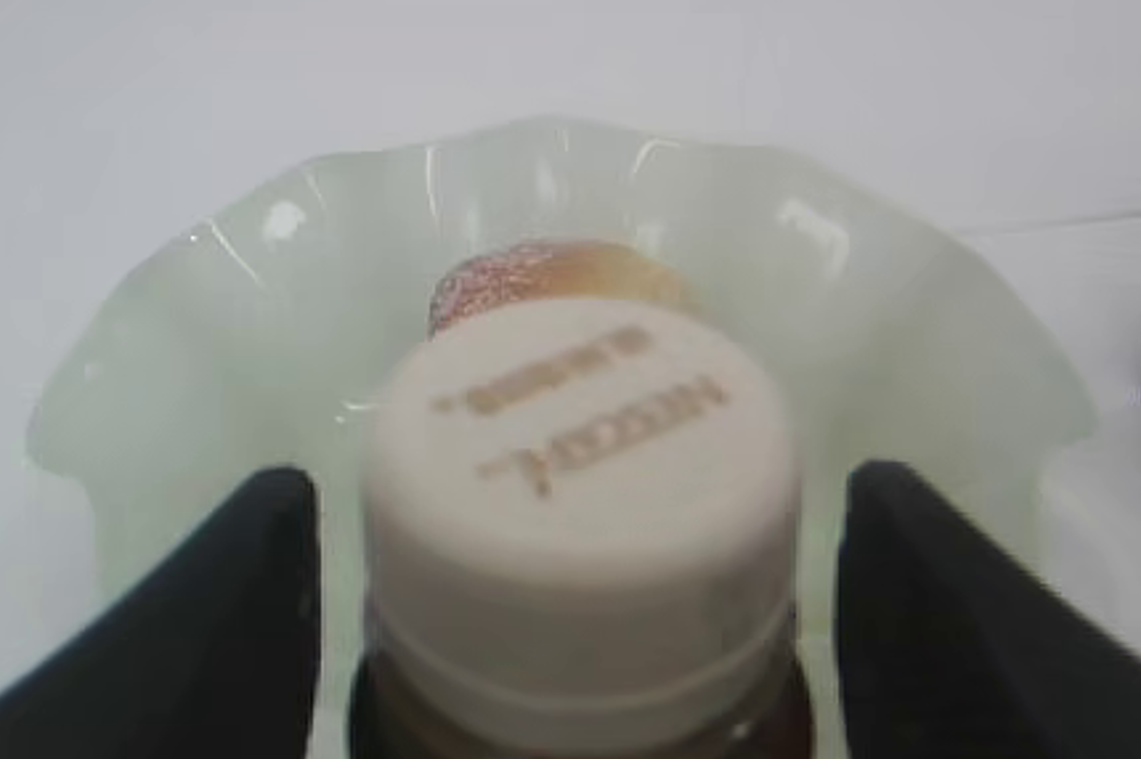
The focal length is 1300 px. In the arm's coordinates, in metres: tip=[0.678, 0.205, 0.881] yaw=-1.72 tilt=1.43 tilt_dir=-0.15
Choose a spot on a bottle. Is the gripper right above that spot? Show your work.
Bottle: pixel (585, 707)
Where the gripper would land: (579, 558)
Gap right in the picture ≈ -0.001 m
Gap up in the picture ≈ -0.032 m
Picture right, in the arm's axes = (cos(yaw), sin(yaw)) = (cos(-1.72), sin(-1.72)) = (-0.149, -0.989)
Picture up, in the arm's axes = (-sin(yaw), cos(yaw)) = (0.989, -0.149)
Move = gap right × picture right + gap up × picture up = -0.001 × (-0.149, -0.989) + (-0.032) × (0.989, -0.149) = (-0.031, 0.006) m
New position = tip + move = (0.678, 0.205) + (-0.031, 0.006) = (0.647, 0.211) m
Length of the move = √((-0.031)² + 0.006²) = 0.032 m
Lined up (within 0.02 m)? 0.032 ≥ 0.02, so no
